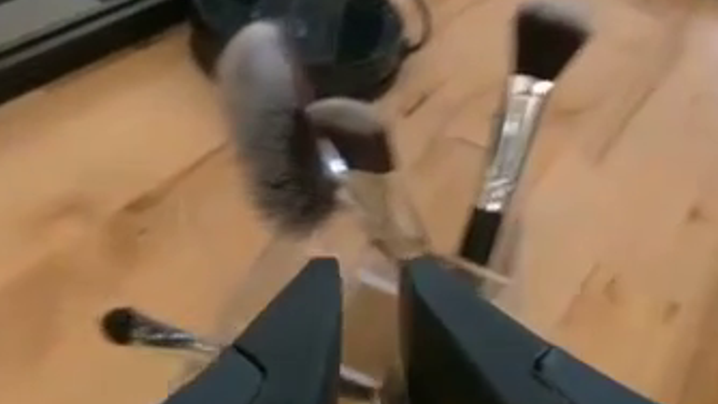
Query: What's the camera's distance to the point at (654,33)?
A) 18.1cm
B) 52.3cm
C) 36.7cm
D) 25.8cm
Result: B
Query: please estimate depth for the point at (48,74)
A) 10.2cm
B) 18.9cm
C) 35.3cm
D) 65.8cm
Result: C
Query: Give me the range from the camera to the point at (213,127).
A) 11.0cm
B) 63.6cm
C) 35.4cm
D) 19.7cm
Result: C
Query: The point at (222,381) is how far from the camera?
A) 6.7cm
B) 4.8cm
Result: A
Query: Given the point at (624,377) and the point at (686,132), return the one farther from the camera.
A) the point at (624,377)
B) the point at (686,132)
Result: B
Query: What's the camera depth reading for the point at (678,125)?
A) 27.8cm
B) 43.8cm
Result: B
